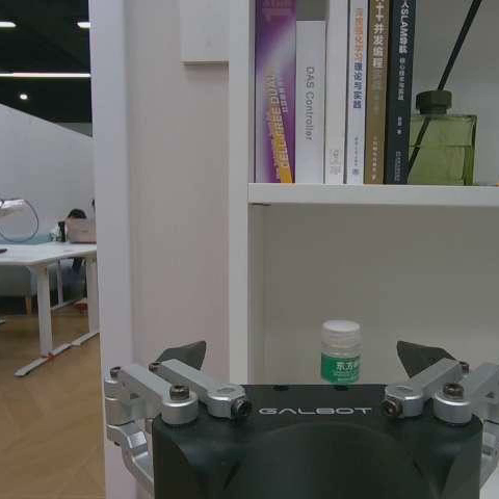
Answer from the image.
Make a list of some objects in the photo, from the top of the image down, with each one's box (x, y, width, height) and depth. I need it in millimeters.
- white book: [345, 0, 23, 185]; 422 mm
- white book: [325, 0, 24, 184]; 410 mm
- purple book: [255, 0, 41, 183]; 417 mm
- brown book: [365, 0, 27, 184]; 419 mm
- black book: [385, 0, 31, 184]; 408 mm
- white book: [295, 21, 31, 163]; 426 mm
- green glass bottle: [409, 90, 68, 95]; 478 mm
- white bottle: [321, 320, 41, 65]; 412 mm

